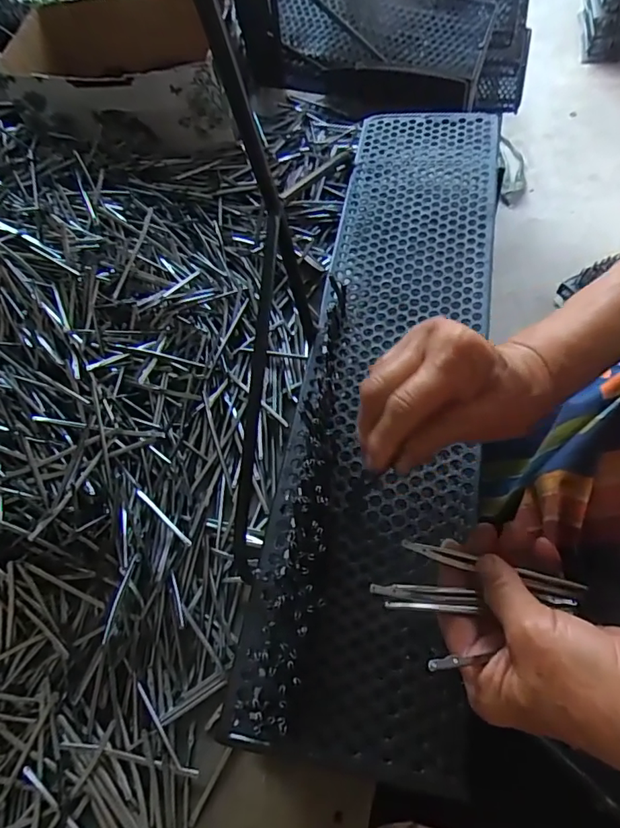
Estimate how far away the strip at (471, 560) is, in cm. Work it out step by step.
Edge pixels: (402, 543), (580, 592)
Physical size ~ 10.7 cm
Size in pixels = sqrt((580 - 402)**2 + (592 - 543)**2) = 185 px
Focal length ~ 500 px
Depth = focal length * physical size / size in pixels = 500 * 10.7 / 185 = 28.9 cm
